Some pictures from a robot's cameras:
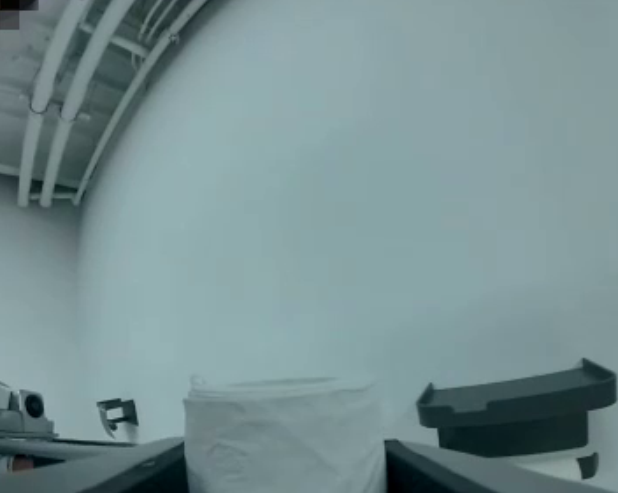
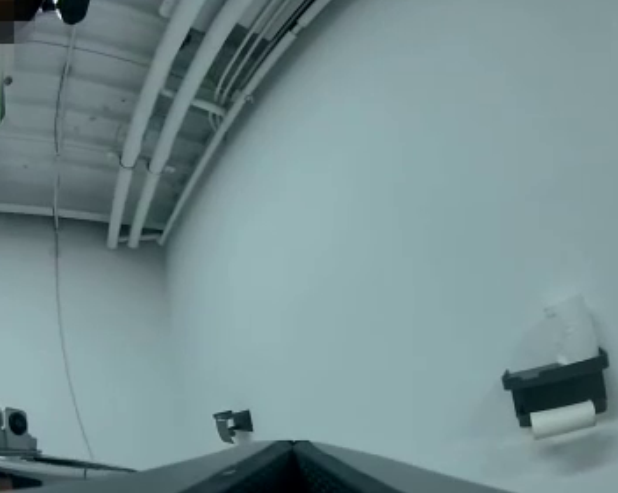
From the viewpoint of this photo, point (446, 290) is 0.537 meters away.
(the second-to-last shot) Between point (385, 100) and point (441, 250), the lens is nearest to point (441, 250).
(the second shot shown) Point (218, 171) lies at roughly 1.637 meters from the camera.
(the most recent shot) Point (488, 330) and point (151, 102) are 1.669 meters apart.
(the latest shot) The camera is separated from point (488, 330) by 0.452 meters.
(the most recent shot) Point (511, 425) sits 0.362 meters from the camera.
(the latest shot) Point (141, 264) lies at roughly 2.206 meters from the camera.
